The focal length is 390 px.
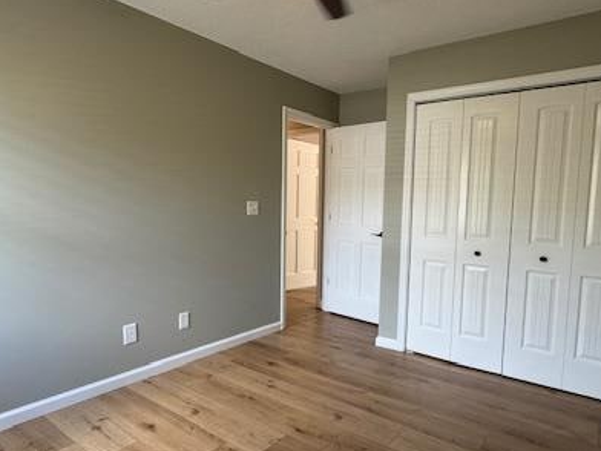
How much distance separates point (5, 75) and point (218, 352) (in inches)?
87.0

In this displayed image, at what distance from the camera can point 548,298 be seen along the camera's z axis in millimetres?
2430

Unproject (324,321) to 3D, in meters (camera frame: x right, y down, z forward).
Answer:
(0.27, 1.00, 3.99)

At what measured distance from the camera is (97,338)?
2.47m

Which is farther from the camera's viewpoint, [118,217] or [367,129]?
[367,129]

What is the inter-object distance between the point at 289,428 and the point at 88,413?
1.16m

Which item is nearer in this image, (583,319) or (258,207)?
(583,319)

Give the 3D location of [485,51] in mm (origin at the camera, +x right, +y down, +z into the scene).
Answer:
(1285, -1194, 2630)

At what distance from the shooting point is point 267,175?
345 cm

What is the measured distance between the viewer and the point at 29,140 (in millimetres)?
2158

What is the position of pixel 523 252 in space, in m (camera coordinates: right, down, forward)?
(1.52, 0.19, 2.51)

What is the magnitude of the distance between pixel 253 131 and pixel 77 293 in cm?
177

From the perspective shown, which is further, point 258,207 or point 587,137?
point 258,207

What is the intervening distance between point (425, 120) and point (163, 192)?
198cm

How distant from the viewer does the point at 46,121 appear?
7.29 feet

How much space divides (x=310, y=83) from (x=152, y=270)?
92.1 inches

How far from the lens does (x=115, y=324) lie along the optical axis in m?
2.56

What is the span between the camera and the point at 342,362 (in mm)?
2919

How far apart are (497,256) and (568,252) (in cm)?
43

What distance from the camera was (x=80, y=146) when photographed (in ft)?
7.71

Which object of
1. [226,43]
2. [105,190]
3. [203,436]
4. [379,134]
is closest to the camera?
[203,436]

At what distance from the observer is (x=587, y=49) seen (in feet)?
7.40

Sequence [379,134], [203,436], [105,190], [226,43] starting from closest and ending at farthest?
[203,436], [105,190], [226,43], [379,134]
